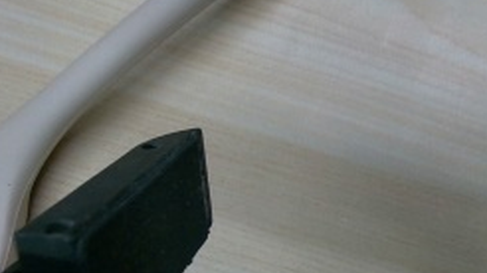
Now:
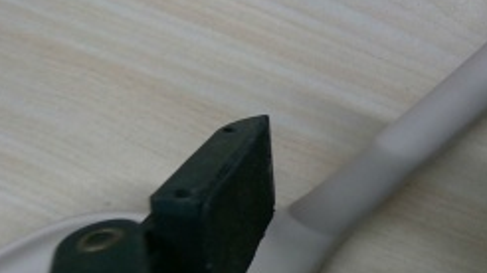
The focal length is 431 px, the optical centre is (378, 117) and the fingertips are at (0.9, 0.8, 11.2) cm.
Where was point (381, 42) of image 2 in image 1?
out of view
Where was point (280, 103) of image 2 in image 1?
[34, 47]
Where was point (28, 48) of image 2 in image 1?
out of view
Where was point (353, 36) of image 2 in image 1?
out of view
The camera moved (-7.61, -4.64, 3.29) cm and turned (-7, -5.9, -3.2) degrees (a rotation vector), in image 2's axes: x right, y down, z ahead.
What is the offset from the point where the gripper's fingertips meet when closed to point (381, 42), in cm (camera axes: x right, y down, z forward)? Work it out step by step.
In image 1: out of view, so can't triangulate
Estimated depth: about 12.5 cm
Right of the camera = (x - centre x) * depth / focal length = (381 - 378) * 12.5 / 431 = 0.1 cm
Down from the camera = (y - centre y) * depth / focal length = (42 - 117) * 12.5 / 431 = -2.2 cm
Offset = (right, down, depth) - fingertips = (0.1, -2.2, 12.5) - (0.9, 0.8, 11.2) = (-0.8, -3.0, 1.3) cm
Between the fingers? no
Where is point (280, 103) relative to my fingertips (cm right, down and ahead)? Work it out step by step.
In image 1: (34, 47)
Lens distortion: small
With the camera's turn undone = (34, 47) rotated by (7, 5.9, 3.2) degrees = (98, -19)
Shift in x = 98 - 280 = -182 px
Pixels from centre = 98 - 378 = -280 px
Depth = (focal length * move right - pixels from centre * move ahead) / shift = (431 * (-7.61) - (-280) * 3.29) / (-182) = (-3279.91 - (-921.2)) / (-182) = -2358.71 / (-182) = 13.0 cm
Right of the camera = (x - centre x) * depth / focal length = (280 - 378) * 13.0 / 431 = -3.0 cm
Down from the camera = (y - centre y) * depth / focal length = (103 - 117) * 13.0 / 431 = -0.4 cm
Offset = (right, down, depth) - fingertips = (-3.0, -0.4, 13.0) - (0.9, 0.8, 11.2) = (-3.9, -1.2, 1.8) cm
Between the fingers? no
